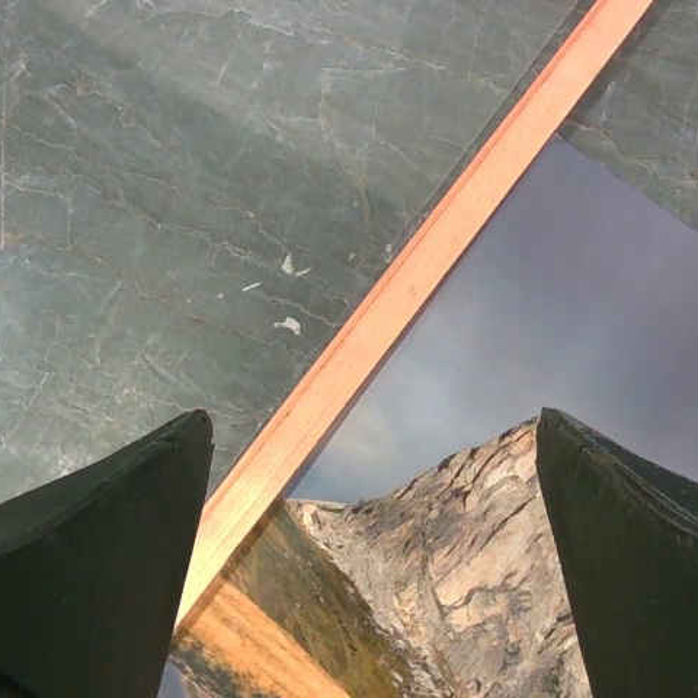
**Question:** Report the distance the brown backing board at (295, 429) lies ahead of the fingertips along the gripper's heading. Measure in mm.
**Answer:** 48 mm.

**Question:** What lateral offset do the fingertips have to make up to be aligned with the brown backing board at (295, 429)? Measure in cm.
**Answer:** My estimate is 3.0 cm to the left.

